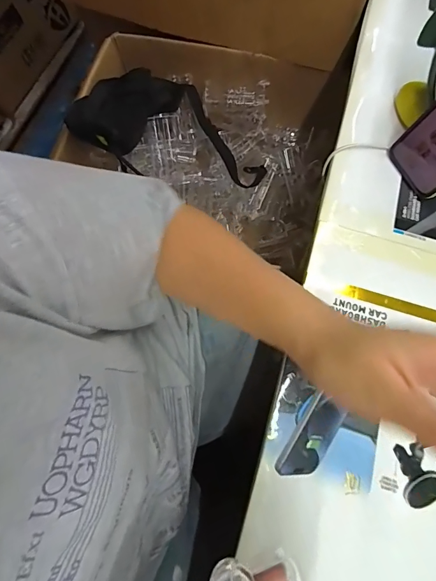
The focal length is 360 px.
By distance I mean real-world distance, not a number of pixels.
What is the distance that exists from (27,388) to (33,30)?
4.600 feet

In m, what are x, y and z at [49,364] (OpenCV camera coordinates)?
(-0.095, 0.036, 0.226)

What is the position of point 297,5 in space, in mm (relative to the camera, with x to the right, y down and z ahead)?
(131, -465, 487)

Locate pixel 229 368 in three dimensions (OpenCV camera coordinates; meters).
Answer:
(0.019, 0.093, 0.522)

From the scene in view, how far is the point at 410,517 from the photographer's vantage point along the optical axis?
358 millimetres

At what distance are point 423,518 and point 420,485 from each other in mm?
24

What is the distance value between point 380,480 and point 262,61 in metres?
0.63

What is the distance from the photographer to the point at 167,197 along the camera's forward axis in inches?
13.45

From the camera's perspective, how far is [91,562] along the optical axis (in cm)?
28.6

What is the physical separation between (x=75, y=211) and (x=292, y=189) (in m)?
0.59

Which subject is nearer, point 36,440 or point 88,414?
point 36,440

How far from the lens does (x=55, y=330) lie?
0.23m

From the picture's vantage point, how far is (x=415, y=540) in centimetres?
35.9

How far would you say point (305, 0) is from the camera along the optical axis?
18.63 inches

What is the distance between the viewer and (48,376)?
22.7 cm

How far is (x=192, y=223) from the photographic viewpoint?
324 mm

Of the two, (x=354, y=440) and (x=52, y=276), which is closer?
(x=52, y=276)

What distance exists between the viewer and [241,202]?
2.457 ft

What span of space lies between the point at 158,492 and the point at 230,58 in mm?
669

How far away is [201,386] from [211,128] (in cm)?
50.4

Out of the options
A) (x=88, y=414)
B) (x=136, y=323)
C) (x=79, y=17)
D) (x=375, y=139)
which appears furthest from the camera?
(x=79, y=17)

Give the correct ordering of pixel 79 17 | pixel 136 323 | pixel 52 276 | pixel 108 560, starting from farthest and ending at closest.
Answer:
pixel 79 17, pixel 136 323, pixel 108 560, pixel 52 276

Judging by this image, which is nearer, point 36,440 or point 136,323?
point 36,440
